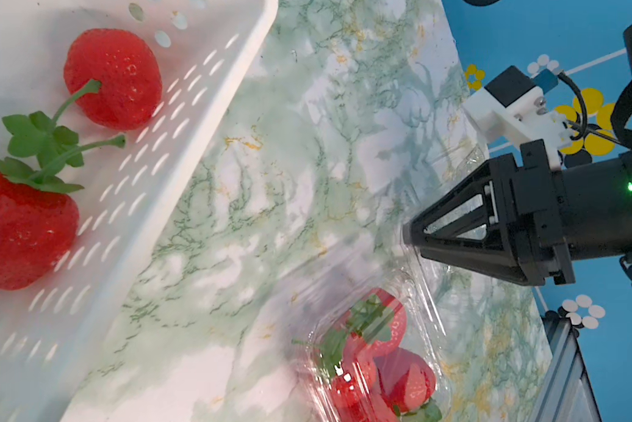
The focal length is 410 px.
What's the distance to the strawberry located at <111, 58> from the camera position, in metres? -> Close to 0.171 m.
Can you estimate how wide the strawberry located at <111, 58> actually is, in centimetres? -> Roughly 3.9 cm.
